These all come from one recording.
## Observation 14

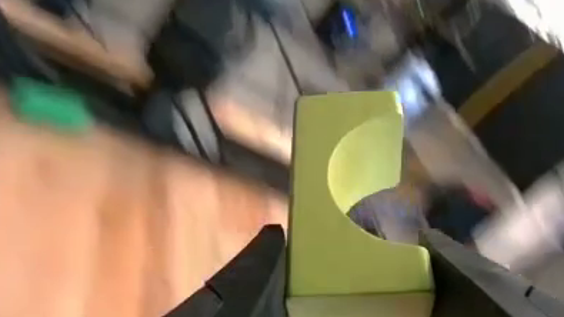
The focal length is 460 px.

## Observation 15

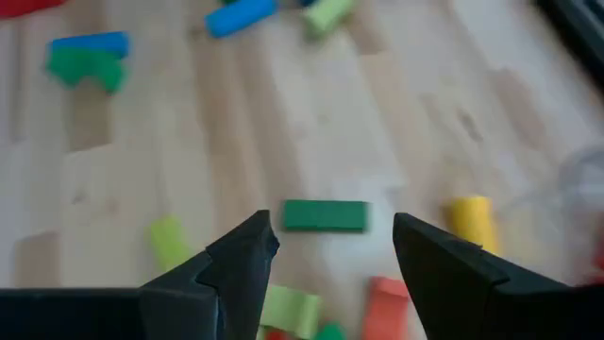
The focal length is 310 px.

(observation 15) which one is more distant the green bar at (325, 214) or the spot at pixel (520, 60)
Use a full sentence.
In terms of distance to the camera, between the green bar at (325, 214) and the spot at pixel (520, 60) the larger belongs to the spot at pixel (520, 60).
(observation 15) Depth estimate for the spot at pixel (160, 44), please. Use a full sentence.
The spot at pixel (160, 44) is at a depth of 34.4 cm.
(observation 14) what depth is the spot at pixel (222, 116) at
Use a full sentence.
From the lens, the spot at pixel (222, 116) is about 70.6 cm away.
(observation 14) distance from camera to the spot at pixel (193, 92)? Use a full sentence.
The estimated depth of the spot at pixel (193, 92) from the camera is 52.9 cm.
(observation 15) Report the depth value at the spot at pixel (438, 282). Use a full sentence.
The spot at pixel (438, 282) sits 7.6 cm from the camera.
